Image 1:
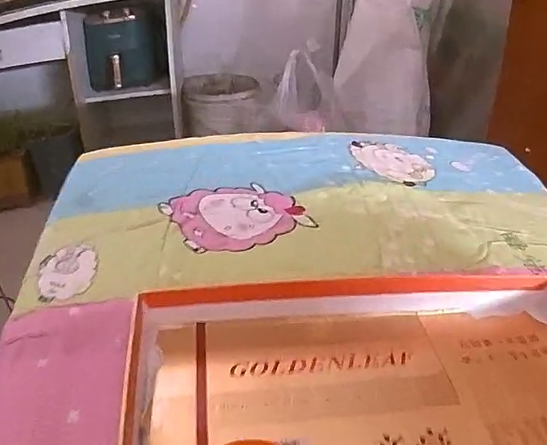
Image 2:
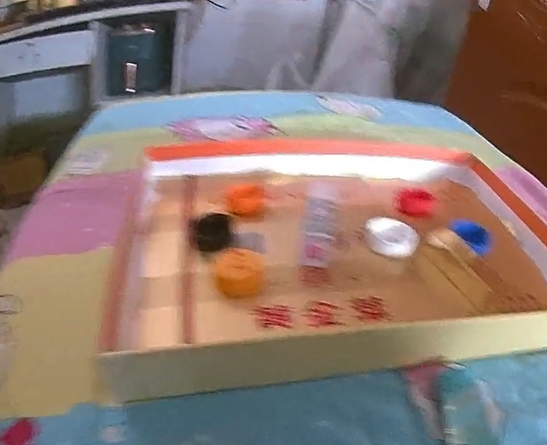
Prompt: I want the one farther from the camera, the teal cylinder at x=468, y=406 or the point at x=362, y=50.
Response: Checking the teal cylinder at x=468, y=406 against the point at x=362, y=50, the farther from the camera turns out to be the point at x=362, y=50.

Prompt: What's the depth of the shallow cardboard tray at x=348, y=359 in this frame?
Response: The shallow cardboard tray at x=348, y=359 sits 199 mm from the camera.

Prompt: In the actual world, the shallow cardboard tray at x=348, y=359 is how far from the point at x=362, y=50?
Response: The distance from the shallow cardboard tray at x=348, y=359 to the point at x=362, y=50 is 1438 mm.

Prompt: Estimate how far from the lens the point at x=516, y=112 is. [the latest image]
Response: Seen from the camera, the point at x=516, y=112 lies at a depth of 842 mm.

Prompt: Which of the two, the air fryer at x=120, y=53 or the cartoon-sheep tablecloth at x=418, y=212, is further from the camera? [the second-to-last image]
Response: Of the air fryer at x=120, y=53 and the cartoon-sheep tablecloth at x=418, y=212, the camera is farther from the air fryer.

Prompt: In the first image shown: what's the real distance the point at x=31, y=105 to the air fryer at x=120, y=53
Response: The distance separating the point at x=31, y=105 and the air fryer at x=120, y=53 is roughly 475 mm.

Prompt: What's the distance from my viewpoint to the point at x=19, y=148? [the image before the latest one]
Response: The depth of the point at x=19, y=148 is 1652 mm.

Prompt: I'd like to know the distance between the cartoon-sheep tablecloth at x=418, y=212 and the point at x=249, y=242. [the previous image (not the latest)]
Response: distance from the cartoon-sheep tablecloth at x=418, y=212 to the point at x=249, y=242 is roughly 163 mm

